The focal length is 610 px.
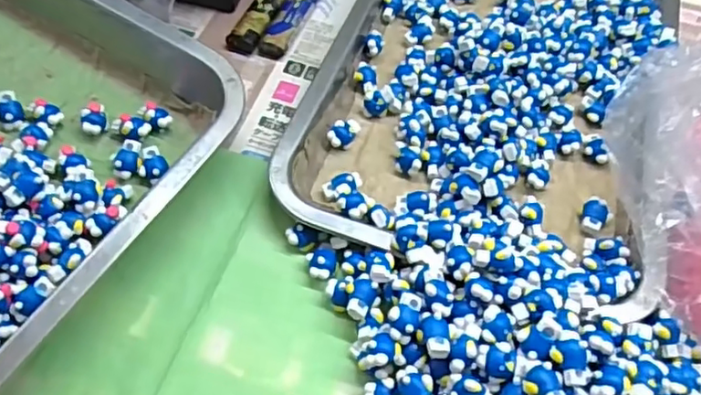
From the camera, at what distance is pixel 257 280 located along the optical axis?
0.312m

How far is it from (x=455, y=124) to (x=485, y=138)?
0.065ft

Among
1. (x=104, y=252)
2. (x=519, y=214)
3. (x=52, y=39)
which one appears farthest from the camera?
(x=52, y=39)

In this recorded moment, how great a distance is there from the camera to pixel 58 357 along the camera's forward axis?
0.283 meters

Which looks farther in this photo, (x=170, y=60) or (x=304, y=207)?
(x=170, y=60)

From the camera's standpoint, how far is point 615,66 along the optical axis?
0.410 metres

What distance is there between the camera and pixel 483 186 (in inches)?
12.81

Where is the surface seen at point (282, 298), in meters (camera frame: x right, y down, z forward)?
(-0.035, 0.051, 0.308)

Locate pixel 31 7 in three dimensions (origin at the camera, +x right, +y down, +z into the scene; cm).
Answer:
(-20.5, -12.2, 37.8)

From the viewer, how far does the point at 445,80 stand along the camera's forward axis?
39.4 centimetres

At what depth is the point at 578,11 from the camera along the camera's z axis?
44.4 cm

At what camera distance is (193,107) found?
362 millimetres

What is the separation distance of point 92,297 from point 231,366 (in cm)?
8.1

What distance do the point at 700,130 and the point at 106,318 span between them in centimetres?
29.9

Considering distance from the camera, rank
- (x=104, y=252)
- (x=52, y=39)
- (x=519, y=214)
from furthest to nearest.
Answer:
(x=52, y=39) → (x=519, y=214) → (x=104, y=252)

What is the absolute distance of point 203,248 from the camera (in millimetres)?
318

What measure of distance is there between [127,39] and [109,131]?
2.19 inches

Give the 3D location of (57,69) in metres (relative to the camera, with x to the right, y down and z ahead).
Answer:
(-0.183, -0.080, 0.369)

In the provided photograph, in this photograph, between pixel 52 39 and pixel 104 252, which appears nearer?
pixel 104 252

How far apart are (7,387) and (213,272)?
0.105 m

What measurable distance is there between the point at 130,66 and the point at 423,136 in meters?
0.183

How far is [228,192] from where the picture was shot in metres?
0.341

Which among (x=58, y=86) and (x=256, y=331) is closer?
(x=256, y=331)
